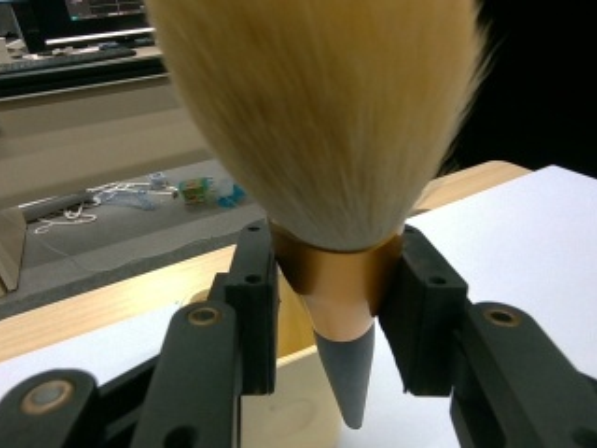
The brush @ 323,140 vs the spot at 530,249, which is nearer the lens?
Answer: The brush @ 323,140 is nearer the lens.
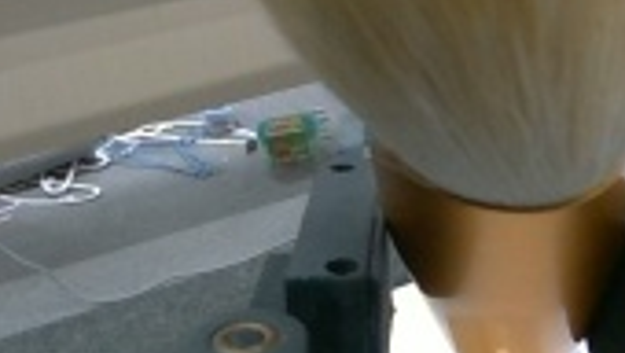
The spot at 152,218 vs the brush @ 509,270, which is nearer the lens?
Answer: The brush @ 509,270 is nearer the lens.
